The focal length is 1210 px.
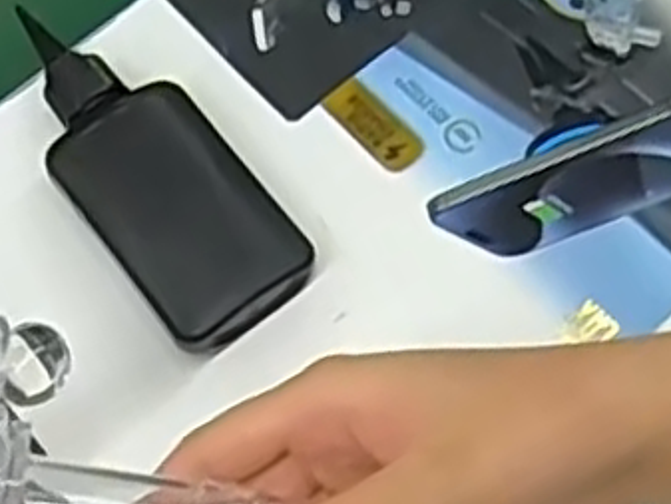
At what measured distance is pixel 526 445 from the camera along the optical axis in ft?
0.977

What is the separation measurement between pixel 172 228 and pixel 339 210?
0.195ft

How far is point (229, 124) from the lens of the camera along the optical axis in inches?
17.10

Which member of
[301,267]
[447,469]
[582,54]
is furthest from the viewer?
[582,54]

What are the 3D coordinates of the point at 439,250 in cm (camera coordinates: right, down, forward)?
(3.6, -0.1, 41.9)

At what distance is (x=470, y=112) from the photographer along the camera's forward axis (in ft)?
1.439

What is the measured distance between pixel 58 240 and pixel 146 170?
0.130 ft

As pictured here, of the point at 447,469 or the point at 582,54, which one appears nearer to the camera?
the point at 447,469

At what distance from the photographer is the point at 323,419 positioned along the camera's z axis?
0.322 m

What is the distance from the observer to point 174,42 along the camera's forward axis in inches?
17.56

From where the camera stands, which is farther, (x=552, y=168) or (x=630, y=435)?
(x=552, y=168)

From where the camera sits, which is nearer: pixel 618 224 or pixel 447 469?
pixel 447 469

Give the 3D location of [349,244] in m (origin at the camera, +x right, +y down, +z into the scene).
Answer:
(0.005, -0.003, 0.421)

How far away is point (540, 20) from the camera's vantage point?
1.485ft

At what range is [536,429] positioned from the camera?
300mm

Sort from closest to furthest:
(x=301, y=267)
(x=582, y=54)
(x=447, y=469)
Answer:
(x=447, y=469), (x=301, y=267), (x=582, y=54)

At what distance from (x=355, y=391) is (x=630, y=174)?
16.2 centimetres

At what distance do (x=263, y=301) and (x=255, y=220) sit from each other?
30 mm

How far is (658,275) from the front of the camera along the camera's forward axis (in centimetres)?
41.7

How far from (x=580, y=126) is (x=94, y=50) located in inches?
7.08

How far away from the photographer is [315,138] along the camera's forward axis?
0.435m

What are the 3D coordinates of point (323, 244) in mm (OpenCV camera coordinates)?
(-4, -3, 422)

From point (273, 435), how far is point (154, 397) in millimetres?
89
